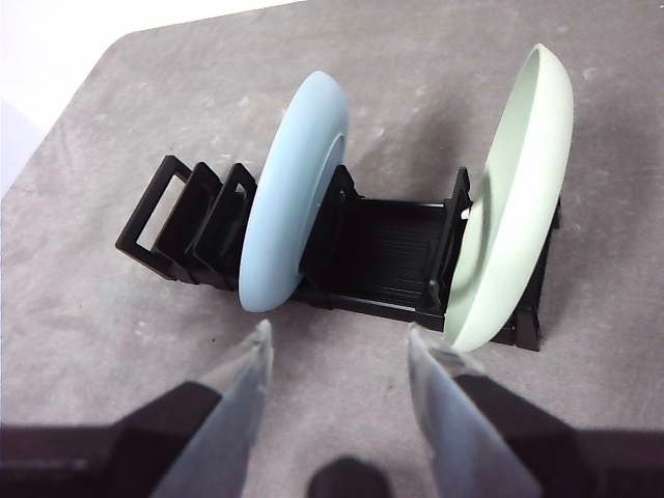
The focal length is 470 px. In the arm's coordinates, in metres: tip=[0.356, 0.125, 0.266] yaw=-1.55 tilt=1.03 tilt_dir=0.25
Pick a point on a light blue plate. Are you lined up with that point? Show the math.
Light blue plate: pixel (307, 147)
Going straight down, the gripper lands at: (464, 484)
Error right in the picture ≈ -0.048 m
Error up in the picture ≈ 0.170 m
Picture right, in the arm's axes = (cos(yaw), sin(yaw)) = (cos(-1.55), sin(-1.55)) = (0.021, -1.000)
Picture up, in the arm's axes = (-sin(yaw), cos(yaw)) = (1.000, 0.021)
Move = error right × picture right + error up × picture up = -0.048 × (0.021, -1.000) + 0.170 × (1.000, 0.021) = (0.169, 0.052) m
Target = tip + move = (0.356, 0.125) + (0.169, 0.052) = (0.525, 0.177) m
Distance to move = √(0.169² + 0.052²) = 0.177 m
Lined up (within 0.02 m)? 0.177 ≥ 0.02, so no
